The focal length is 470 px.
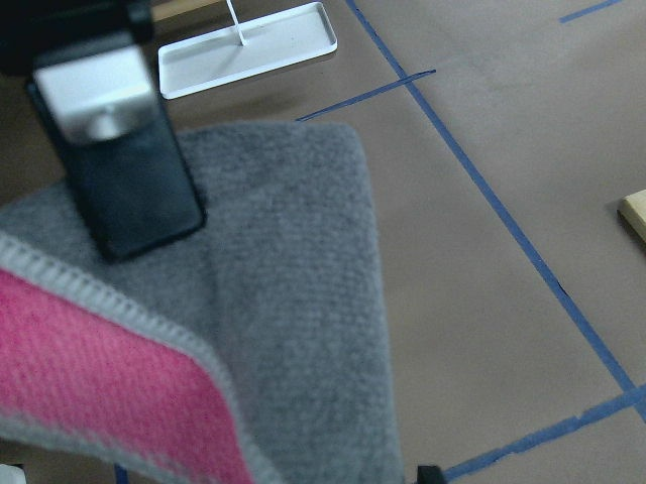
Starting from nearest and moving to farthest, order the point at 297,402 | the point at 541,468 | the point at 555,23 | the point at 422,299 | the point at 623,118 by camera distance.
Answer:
the point at 297,402
the point at 541,468
the point at 422,299
the point at 623,118
the point at 555,23

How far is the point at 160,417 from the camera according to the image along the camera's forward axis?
12.8 cm

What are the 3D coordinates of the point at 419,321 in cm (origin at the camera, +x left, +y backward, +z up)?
(-8.3, -40.5, -7.0)

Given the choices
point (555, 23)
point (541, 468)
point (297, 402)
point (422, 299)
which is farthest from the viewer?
point (555, 23)

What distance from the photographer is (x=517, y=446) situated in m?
0.34

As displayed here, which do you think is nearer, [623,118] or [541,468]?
[541,468]

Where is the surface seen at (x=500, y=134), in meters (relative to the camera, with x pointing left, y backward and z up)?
(-0.188, -0.498, 0.113)

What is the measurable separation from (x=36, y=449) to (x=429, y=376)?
13.43 inches

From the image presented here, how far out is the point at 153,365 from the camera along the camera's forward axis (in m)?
0.13

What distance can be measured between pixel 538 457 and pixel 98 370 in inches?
12.91

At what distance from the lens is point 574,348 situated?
1.224 ft

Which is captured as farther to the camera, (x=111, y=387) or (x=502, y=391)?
(x=502, y=391)

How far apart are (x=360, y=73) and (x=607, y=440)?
1.510 feet

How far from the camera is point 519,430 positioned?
1.146ft

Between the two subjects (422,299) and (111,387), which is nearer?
(111,387)

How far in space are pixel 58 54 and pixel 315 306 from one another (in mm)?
90

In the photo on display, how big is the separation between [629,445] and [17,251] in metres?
0.39

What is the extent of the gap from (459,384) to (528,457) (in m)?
0.07

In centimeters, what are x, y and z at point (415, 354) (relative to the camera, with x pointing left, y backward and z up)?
(-7.6, -39.1, -9.6)

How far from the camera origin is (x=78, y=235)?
13.3 centimetres

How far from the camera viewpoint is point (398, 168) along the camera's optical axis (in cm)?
49.5

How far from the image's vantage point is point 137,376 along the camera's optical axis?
0.416ft

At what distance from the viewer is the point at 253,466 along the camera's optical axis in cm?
12.3
